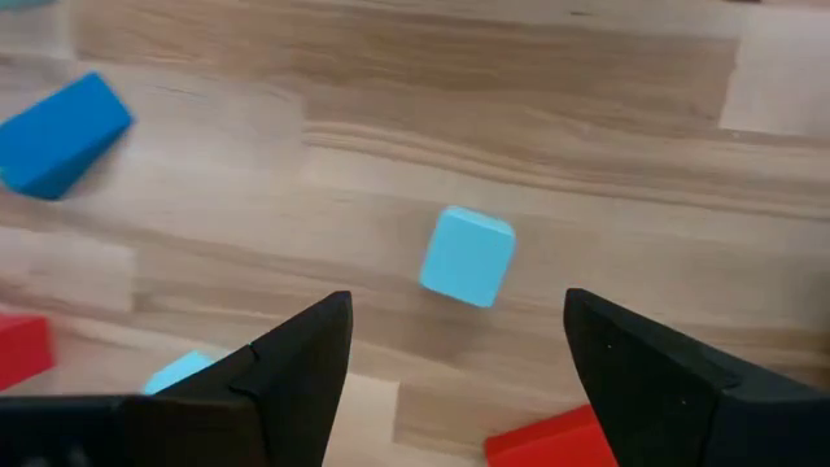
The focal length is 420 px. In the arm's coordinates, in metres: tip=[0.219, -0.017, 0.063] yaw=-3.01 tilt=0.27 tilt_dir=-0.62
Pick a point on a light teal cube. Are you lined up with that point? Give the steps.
Light teal cube: pixel (474, 238)
Spot straight below the gripper: (477, 262)
Gap right in the image ~ -0.001 m
Gap up in the image ~ 0.009 m
Image right, in the arm's axes = (cos(yaw), sin(yaw)) = (cos(-3.01), sin(-3.01)) = (-0.991, -0.131)
Image up, in the arm's axes = (-sin(yaw), cos(yaw)) = (0.131, -0.991)
Move = gap right * image right + gap up * image up = -0.001 * (-0.991, -0.131) + 0.009 * (0.131, -0.991) = (0.002, -0.009) m
Goal = tip + move = (0.219, -0.017) + (0.002, -0.009) = (0.221, -0.026) m
Length of the move = sqrt(0.002**2 + (-0.009)**2) = 0.009 m
Lined up (within 0.02 m)? 0.009 < 0.02, so yes
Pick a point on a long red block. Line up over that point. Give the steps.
Long red block: pixel (27, 358)
Spot straight below the gripper: (477, 262)
Gap right in the image ~ -0.232 m
Gap up in the image ~ -0.066 m
Image right, in the arm's axes = (cos(yaw), sin(yaw)) = (cos(-3.01), sin(-3.01)) = (-0.991, -0.131)
Image up, in the arm's axes = (-sin(yaw), cos(yaw)) = (0.131, -0.991)
Move = gap right * image right + gap up * image up = -0.232 * (-0.991, -0.131) + (-0.066) * (0.131, -0.991) = (0.221, 0.096) m
Goal = tip + move = (0.219, -0.017) + (0.221, 0.096) = (0.440, 0.079) m
Length of the move = sqrt(0.221**2 + 0.096**2) = 0.241 m
Lined up to begin with (within 0.02 m)? 0.241 >= 0.02, so no
